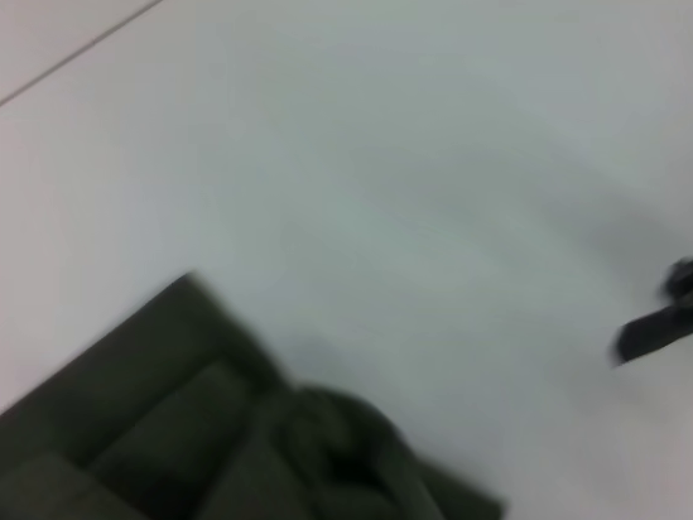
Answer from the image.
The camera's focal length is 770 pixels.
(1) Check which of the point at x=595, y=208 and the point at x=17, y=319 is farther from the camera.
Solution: The point at x=595, y=208
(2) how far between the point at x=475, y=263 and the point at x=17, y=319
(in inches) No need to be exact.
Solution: Approx. 8 inches
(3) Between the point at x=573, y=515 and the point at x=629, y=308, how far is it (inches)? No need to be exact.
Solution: Approx. 4 inches
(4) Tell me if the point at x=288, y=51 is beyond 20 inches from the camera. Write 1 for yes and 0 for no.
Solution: 0
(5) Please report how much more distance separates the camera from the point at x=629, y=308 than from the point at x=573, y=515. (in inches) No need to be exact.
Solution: Approx. 2 inches
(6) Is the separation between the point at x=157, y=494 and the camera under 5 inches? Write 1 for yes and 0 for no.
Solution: 0
